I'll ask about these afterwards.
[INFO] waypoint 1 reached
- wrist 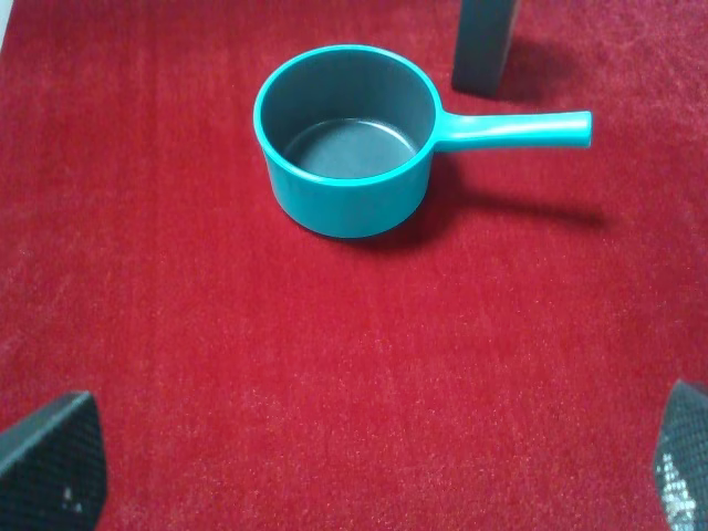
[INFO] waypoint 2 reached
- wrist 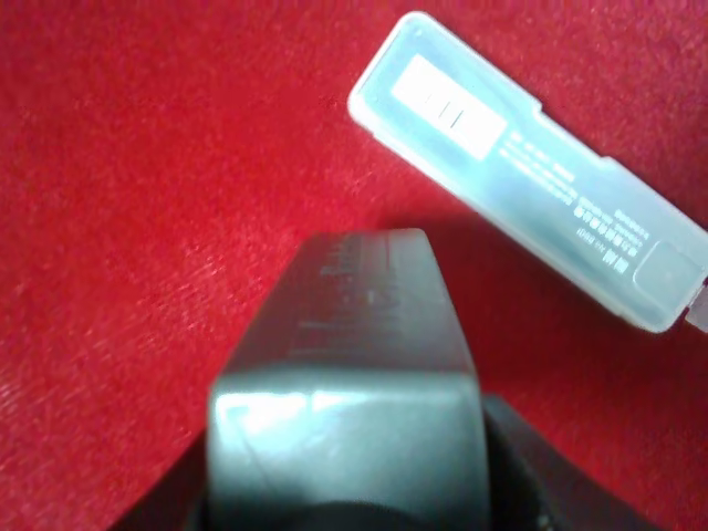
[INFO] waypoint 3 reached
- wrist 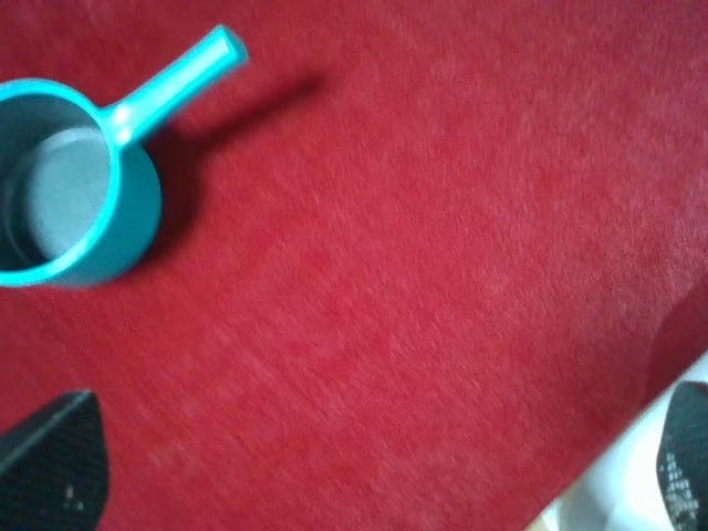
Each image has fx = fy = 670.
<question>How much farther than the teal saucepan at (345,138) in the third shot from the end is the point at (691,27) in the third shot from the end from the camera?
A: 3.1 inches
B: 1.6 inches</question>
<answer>A: 3.1 inches</answer>
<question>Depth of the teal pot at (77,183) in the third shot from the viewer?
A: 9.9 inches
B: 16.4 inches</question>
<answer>B: 16.4 inches</answer>
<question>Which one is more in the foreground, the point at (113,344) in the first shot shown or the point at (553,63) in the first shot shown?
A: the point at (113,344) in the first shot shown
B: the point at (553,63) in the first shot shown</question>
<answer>A: the point at (113,344) in the first shot shown</answer>
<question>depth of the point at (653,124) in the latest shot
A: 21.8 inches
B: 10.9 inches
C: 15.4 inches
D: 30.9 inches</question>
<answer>C: 15.4 inches</answer>
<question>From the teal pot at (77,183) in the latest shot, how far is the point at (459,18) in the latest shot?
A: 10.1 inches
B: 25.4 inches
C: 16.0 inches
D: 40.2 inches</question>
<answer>A: 10.1 inches</answer>
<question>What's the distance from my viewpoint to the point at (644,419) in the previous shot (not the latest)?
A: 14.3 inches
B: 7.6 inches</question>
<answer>B: 7.6 inches</answer>
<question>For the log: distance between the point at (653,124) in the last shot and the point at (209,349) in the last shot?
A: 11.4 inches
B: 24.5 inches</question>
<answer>A: 11.4 inches</answer>
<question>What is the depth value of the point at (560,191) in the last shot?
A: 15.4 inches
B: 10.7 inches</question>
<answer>A: 15.4 inches</answer>
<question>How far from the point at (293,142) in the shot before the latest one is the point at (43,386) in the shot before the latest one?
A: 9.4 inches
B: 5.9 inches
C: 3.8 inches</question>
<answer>C: 3.8 inches</answer>
